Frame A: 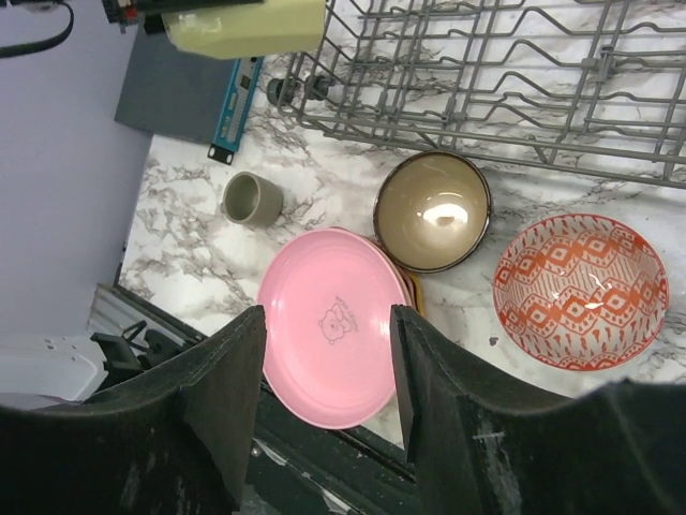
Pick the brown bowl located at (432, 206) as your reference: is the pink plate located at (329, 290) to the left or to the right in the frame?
Left.

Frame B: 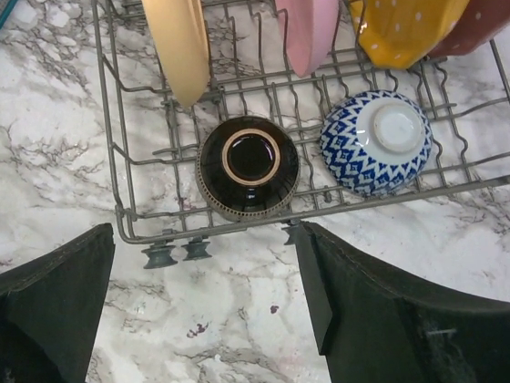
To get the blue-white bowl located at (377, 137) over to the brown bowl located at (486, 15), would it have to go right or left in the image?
Right.

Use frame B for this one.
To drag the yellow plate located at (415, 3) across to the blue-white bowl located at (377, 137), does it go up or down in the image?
Down.

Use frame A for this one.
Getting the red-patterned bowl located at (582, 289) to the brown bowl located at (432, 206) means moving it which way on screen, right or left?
Left.

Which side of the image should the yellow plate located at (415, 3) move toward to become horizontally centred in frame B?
Left.

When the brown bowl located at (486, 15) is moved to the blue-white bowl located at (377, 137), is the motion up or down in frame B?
Down.

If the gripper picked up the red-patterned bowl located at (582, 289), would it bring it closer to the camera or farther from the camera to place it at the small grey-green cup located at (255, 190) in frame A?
Farther.

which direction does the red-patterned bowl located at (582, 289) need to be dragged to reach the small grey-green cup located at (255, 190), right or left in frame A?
Left.

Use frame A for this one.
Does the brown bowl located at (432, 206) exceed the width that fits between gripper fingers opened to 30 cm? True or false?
False.

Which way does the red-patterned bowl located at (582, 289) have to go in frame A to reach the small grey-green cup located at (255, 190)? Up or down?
Up.

